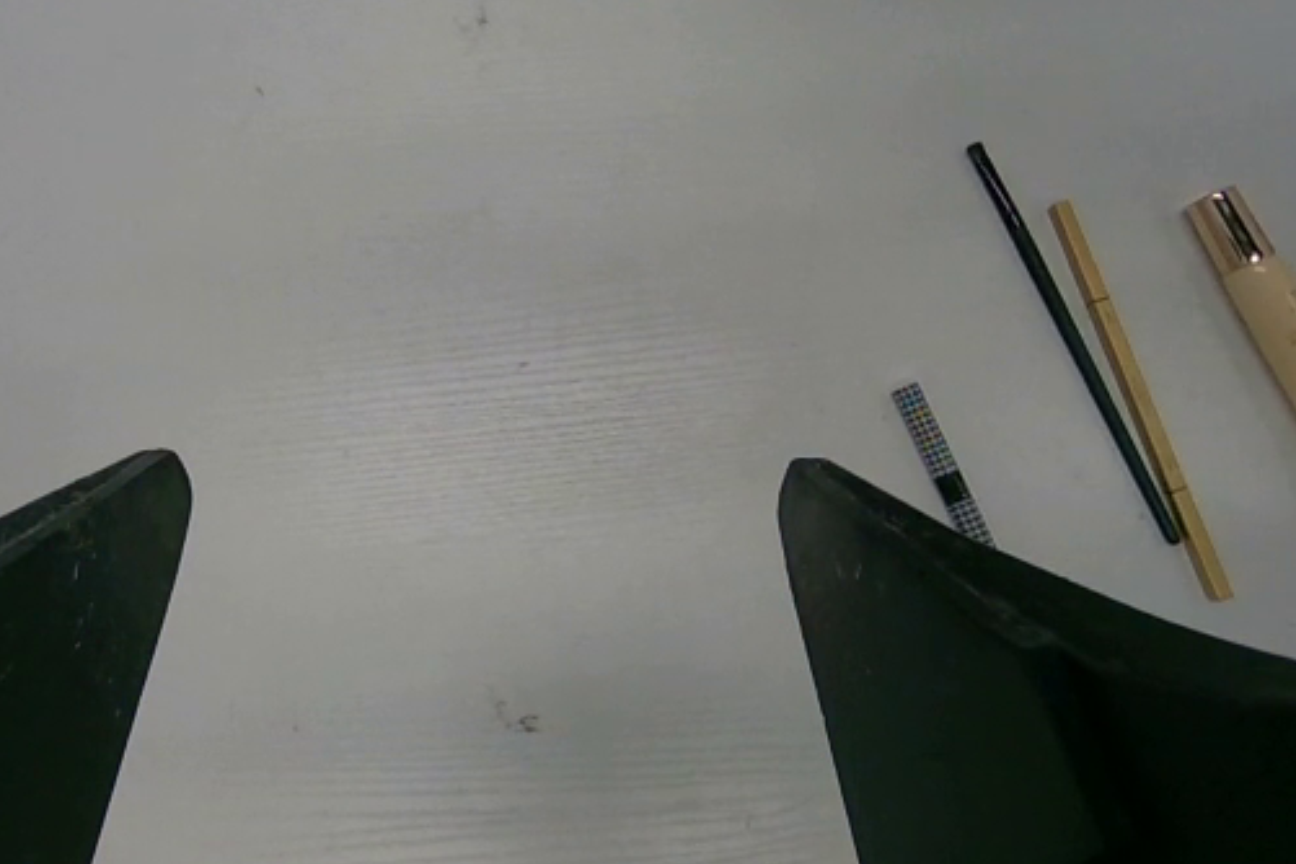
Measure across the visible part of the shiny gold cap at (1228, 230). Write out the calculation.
True span ≈ 2.9 cm
Endpoints: (1208, 194), (1247, 264)
Apparent span = √((1247 − 1208)² + (264 − 194)²) = 80 px
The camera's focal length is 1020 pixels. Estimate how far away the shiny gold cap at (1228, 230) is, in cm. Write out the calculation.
Depth = focal length × true span ÷ apparent span = 1020 × 2.9 ÷ 80 = 37.0 cm
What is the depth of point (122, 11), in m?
0.427
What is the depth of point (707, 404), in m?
0.378
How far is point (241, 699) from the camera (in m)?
0.370
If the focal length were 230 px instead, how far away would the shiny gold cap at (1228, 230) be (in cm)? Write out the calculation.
Depth = focal length × true span ÷ apparent span = 230 × 2.9 ÷ 80 = 8.3 cm
